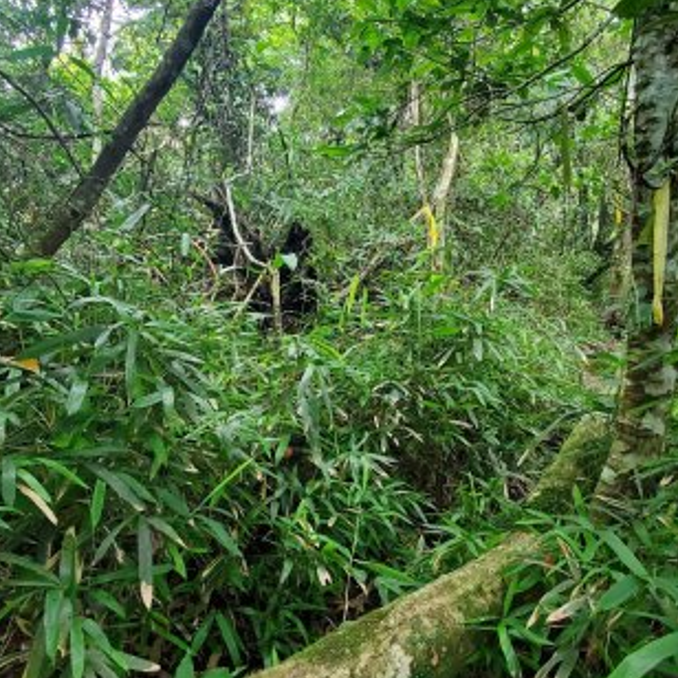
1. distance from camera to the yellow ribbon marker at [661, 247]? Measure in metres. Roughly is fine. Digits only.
1.30
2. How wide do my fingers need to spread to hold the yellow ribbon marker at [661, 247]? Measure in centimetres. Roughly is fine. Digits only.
2
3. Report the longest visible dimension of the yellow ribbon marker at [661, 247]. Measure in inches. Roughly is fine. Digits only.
11
